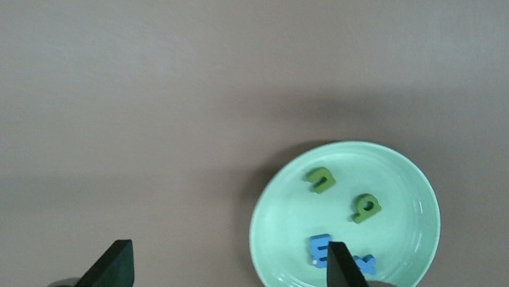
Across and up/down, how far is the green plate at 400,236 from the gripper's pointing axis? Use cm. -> Right 18 centimetres, then down 7 centimetres.
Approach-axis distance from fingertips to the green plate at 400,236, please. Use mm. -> 202 millimetres.
